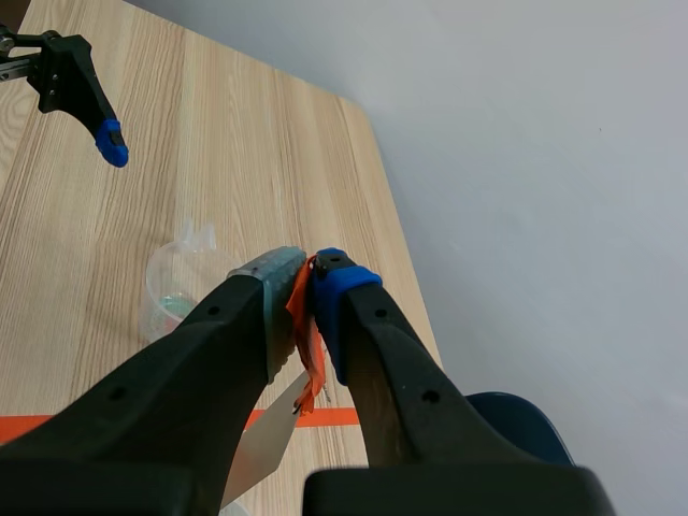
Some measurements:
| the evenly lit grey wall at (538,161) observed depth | 87 centimetres |
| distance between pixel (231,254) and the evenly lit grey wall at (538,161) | 67 centimetres |
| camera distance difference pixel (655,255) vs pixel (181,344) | 83 centimetres |
